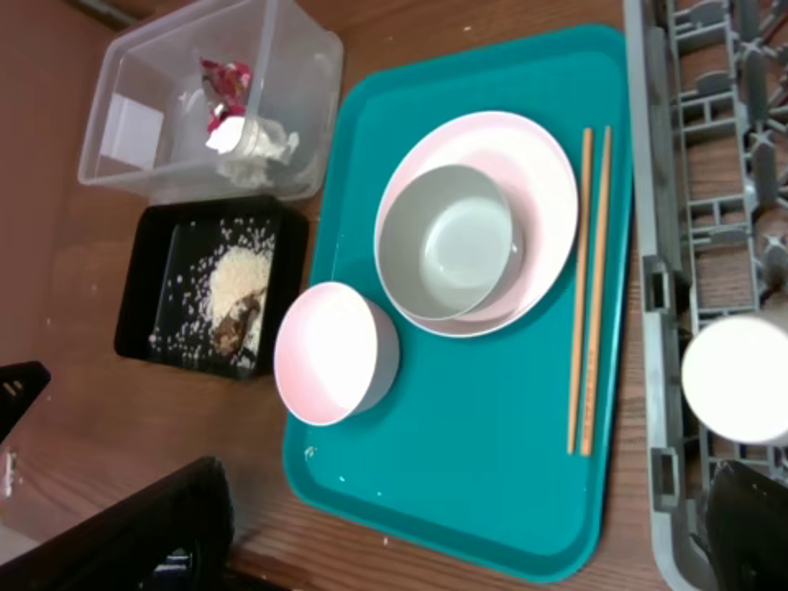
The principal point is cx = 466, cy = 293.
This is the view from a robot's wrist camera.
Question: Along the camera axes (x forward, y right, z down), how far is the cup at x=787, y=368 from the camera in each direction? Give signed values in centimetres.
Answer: (21.4, 13.0, 3.1)

